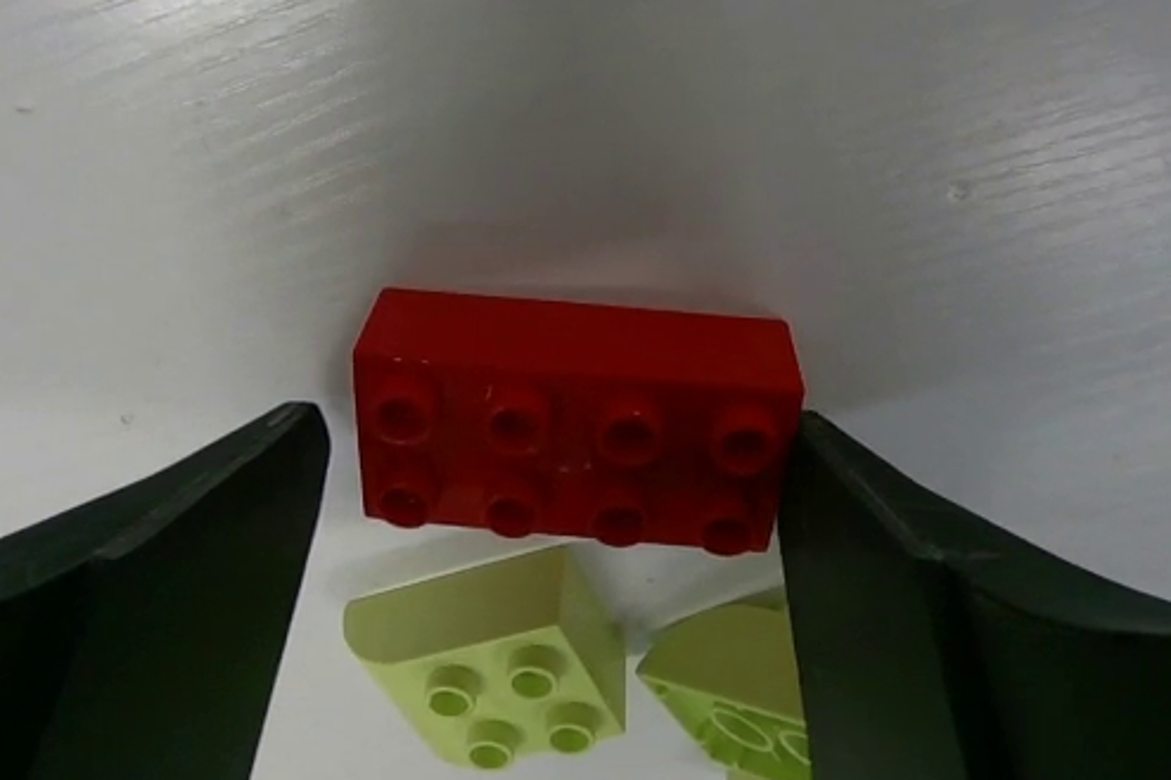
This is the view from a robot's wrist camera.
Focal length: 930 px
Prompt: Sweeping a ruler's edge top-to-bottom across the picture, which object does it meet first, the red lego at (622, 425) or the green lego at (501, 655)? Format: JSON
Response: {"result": "the red lego"}

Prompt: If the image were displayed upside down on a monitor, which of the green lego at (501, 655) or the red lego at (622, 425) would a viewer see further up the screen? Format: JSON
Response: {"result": "the green lego"}

